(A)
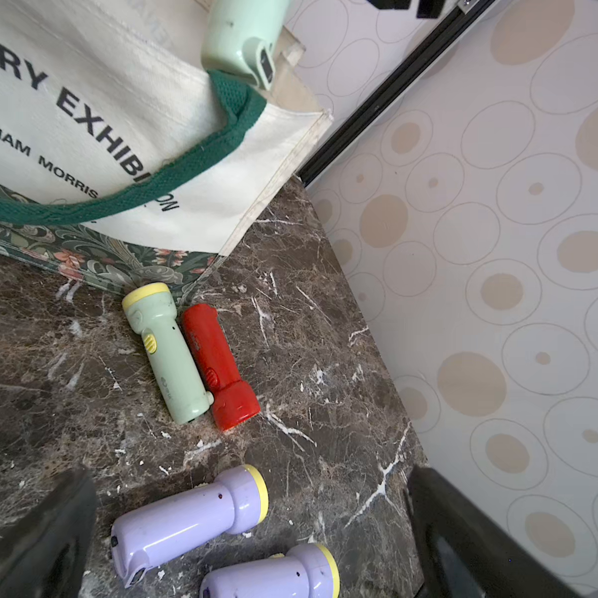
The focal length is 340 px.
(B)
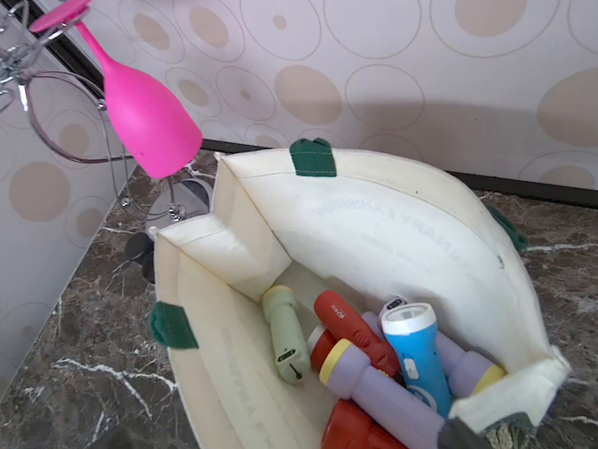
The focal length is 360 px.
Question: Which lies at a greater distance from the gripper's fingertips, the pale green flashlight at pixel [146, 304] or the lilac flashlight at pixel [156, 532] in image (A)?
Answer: pale green flashlight

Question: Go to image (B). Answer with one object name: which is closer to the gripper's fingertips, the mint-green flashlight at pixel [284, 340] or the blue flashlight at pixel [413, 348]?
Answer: blue flashlight

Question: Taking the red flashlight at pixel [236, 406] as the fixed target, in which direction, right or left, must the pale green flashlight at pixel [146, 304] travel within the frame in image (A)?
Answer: right

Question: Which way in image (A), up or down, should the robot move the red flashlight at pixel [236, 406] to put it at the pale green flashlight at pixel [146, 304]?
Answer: up

